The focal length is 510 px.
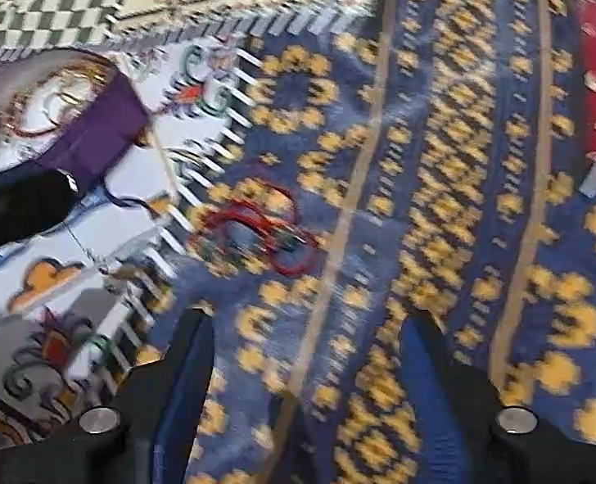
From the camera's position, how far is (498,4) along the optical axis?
19.3 centimetres

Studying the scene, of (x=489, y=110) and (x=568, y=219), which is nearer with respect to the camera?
(x=568, y=219)

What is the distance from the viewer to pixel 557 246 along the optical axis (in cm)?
13.1

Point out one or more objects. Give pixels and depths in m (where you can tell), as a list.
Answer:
- red cord bracelet (262, 226)
- purple heart-shaped box (64, 122): 0.221 m

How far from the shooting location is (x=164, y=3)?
26.5cm

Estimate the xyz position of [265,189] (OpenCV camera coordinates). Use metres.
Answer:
(-0.013, -0.021, 0.200)

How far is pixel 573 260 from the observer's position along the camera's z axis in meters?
0.12

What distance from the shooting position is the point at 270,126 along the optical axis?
222 mm

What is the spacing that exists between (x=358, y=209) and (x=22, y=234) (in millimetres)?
117

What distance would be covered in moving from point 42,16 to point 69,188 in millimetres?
253

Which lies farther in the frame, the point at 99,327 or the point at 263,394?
the point at 99,327

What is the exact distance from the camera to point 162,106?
24.7 centimetres

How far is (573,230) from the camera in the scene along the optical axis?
5.11 inches

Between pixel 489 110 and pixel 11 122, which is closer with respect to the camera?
pixel 489 110

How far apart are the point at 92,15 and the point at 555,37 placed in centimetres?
28.4

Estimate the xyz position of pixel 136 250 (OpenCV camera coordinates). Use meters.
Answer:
(-0.066, 0.004, 0.199)

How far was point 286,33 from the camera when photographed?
22.3cm
